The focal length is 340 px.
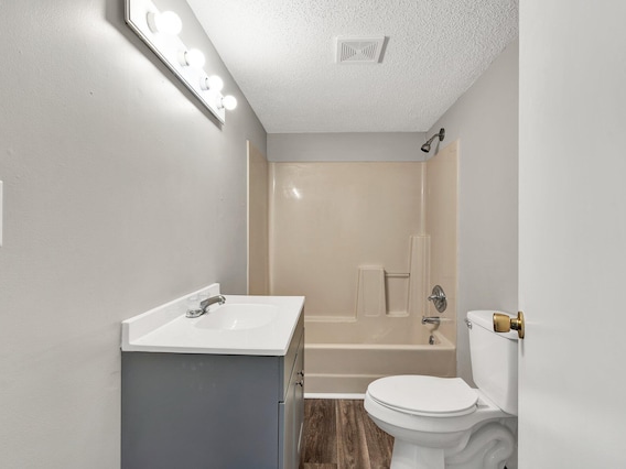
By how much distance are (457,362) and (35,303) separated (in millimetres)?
2493

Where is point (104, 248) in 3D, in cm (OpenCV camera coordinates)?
(-56, 4, 91)

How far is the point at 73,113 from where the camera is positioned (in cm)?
80

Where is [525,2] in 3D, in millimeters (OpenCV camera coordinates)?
(480, -524, 757)

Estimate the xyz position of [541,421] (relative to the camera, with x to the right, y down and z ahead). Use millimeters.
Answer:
(466, 380, 681)

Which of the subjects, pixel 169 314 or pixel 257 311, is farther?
pixel 257 311

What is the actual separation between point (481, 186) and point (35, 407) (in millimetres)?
2190

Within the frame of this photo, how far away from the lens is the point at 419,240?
3.24 meters

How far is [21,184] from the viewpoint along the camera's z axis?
0.67 m

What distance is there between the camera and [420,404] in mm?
1446

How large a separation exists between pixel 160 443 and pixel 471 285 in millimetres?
1943

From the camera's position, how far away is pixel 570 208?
1.91 feet

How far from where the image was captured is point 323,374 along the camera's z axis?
258 centimetres

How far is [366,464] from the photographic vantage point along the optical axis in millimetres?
1804

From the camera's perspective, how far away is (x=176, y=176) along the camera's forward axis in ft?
4.39

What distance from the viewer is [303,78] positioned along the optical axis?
83.0 inches

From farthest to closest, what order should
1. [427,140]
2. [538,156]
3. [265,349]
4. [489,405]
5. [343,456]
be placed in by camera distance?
[427,140] → [343,456] → [489,405] → [265,349] → [538,156]

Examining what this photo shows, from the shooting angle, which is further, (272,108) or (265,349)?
(272,108)

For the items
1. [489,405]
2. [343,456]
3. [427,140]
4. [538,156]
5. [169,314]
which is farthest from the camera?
[427,140]

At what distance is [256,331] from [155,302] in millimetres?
381

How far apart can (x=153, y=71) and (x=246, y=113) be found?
1.34 metres

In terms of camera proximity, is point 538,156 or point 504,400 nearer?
point 538,156

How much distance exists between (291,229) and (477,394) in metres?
2.20
